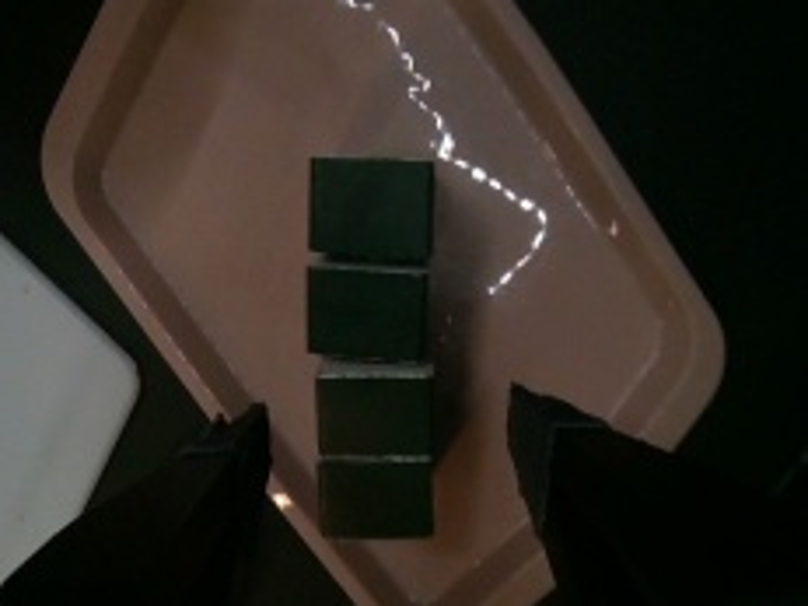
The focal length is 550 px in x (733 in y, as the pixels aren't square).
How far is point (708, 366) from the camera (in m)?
0.18
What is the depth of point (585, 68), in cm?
18.1
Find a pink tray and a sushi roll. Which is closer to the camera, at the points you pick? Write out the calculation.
Pink tray: pixel (229, 124), depth ≈ 19.3 cm
Sushi roll: pixel (369, 348), depth ≈ 16.3 cm
Compare the depths: 16.3 < 19.3
Answer: sushi roll
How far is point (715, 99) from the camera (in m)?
0.18
